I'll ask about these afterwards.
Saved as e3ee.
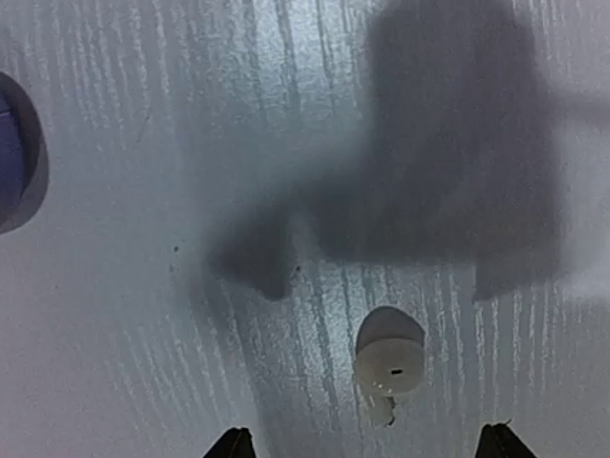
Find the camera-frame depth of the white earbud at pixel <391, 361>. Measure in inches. approximately 4.8 in
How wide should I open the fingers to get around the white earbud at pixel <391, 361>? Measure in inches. approximately 0.7 in
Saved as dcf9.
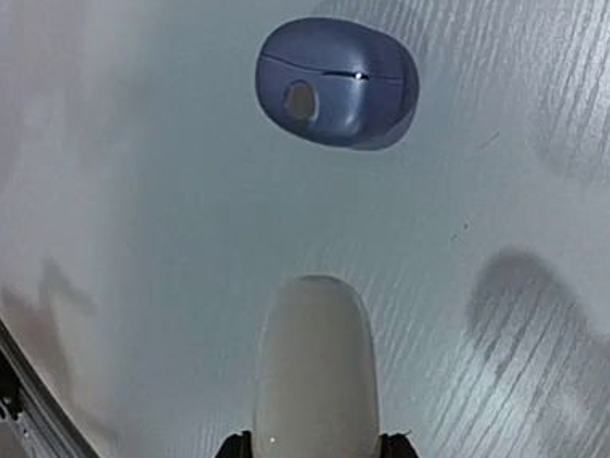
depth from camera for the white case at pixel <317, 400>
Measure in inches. approximately 3.2 in
